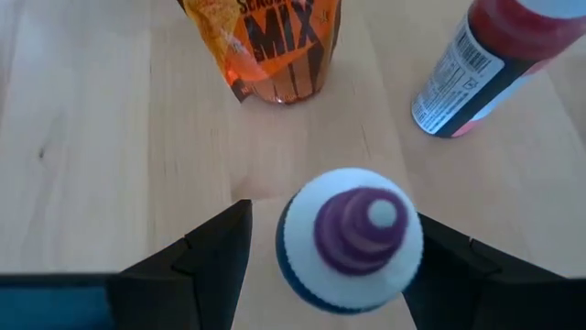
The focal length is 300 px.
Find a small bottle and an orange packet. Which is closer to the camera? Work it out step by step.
Small bottle: at (514, 33), depth ≈ 9.3 cm
Orange packet: at (269, 37), depth ≈ 13.3 cm
Compare the depths: 9.3 < 13.3
Answer: small bottle
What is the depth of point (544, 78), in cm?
16.9
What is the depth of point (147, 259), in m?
0.063
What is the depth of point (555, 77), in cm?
16.9
